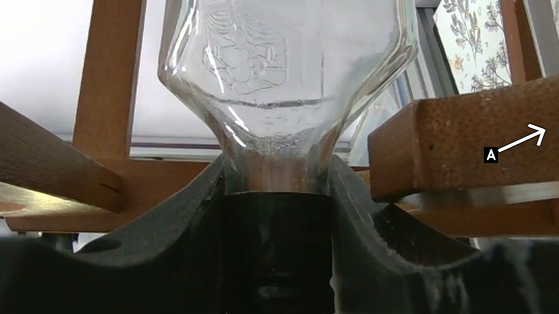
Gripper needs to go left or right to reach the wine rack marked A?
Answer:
Right.
